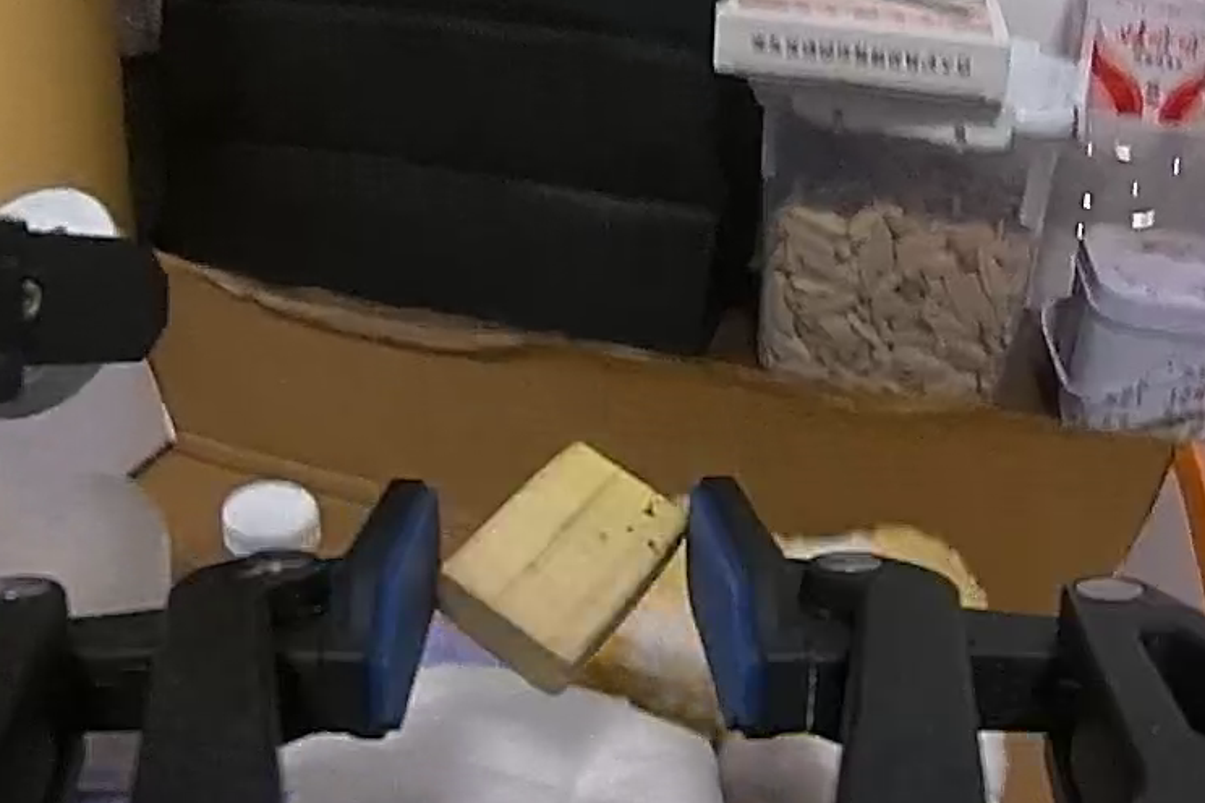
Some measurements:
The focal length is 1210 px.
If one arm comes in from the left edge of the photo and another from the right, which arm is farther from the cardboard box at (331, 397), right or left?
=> right
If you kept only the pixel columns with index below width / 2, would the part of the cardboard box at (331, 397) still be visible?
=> yes
